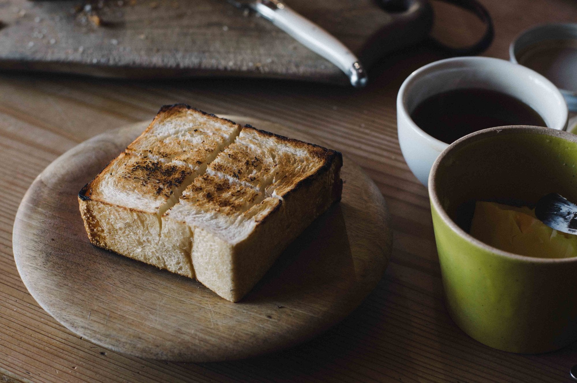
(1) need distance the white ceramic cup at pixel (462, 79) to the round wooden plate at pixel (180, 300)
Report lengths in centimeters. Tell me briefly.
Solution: 22.2 cm
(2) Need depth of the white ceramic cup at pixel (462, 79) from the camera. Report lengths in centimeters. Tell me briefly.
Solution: Roughly 45.5 cm.
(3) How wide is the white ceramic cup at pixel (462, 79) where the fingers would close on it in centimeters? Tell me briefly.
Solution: Probably around 9.4 cm.
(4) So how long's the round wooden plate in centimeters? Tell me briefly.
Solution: Roughly 19.2 cm at its longest.
